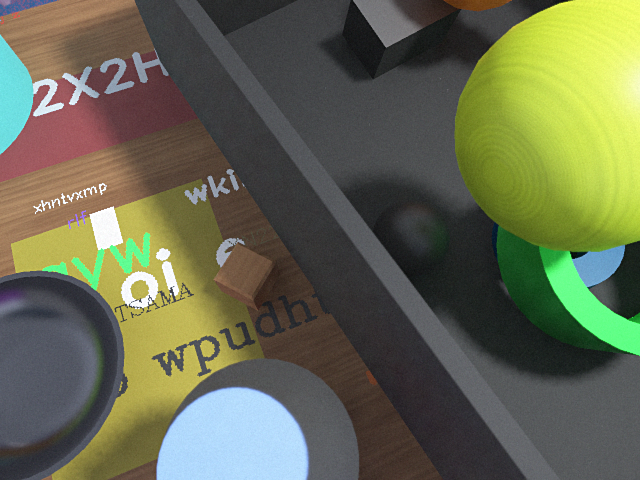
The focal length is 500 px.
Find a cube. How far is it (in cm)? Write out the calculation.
Position in the image: (247, 276)
Endpoints: (225, 262), (270, 289)
Size in pixels = √((270 - 225)² + (289 - 262)²) = 52 px
True size ≈ 2.8 cm
Distance = focal length · true size / size in pixels = 500 · 2.8 / 52 = 26.9 cm
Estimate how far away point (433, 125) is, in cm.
31.1
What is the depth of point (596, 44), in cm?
13.8
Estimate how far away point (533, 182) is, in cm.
15.2
